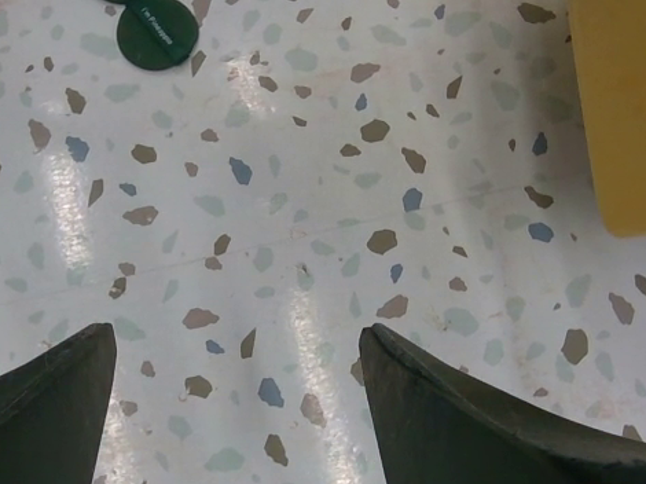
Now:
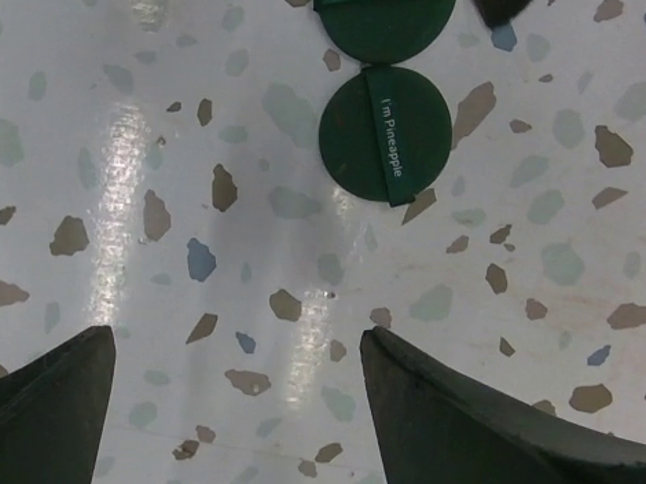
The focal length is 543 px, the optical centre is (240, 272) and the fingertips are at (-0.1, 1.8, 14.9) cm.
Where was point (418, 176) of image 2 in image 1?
[185, 43]
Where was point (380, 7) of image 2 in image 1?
out of view
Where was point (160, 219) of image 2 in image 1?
[42, 134]
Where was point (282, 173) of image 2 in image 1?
[107, 78]
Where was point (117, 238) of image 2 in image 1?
[18, 156]
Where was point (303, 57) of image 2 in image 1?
[93, 15]
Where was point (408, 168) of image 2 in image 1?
[177, 40]
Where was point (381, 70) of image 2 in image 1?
[137, 0]
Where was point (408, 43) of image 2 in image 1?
out of view
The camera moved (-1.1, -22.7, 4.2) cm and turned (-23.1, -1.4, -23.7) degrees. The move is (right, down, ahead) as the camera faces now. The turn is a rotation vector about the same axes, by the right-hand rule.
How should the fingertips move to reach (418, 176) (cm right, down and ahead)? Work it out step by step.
Match in image 1: (185, 43)
Lens distortion: small
Without the rotation = (185, 43) rotated by (23.1, 1.4, 23.7) degrees = (366, -284)
Parallax in y = -284 - 176 = -460 px
Pixels from centre = -284 - 272 = -556 px
Depth = (focal length * move down - pixels from centre * move ahead) / parallax = (543 * (-22.7) - (-556) * 4.2) / (-460) = (-12326.1 - (-2335.2)) / (-460) = -9990.9 / (-460) = 21.7 cm
Right of the camera = (x - centre x) * depth / focal length = (418 - 240) * 21.7 / 543 = 7.1 cm
Down from the camera = (y - centre y) * depth / focal length = (176 - 272) * 21.7 / 543 = -3.8 cm
Offset = (right, down, depth) - fingertips = (7.1, -3.8, 21.7) - (-0.1, 1.8, 14.9) = (7.2, -5.6, 6.8) cm
Is that point where the fingertips would close? no
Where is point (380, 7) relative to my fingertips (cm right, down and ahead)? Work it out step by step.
Match in image 1: out of view, so can't triangulate
Depth: about 20.0 cm
Right of the camera = (x - centre x) * depth / focal length = (380 - 240) * 20.0 / 543 = 5.2 cm
Down from the camera = (y - centre y) * depth / focal length = (7 - 272) * 20.0 / 543 = -9.8 cm
Offset = (right, down, depth) - fingertips = (5.2, -9.8, 20.0) - (-0.1, 1.8, 14.9) = (5.3, -11.6, 5.1) cm
Is that point where the fingertips would close? no
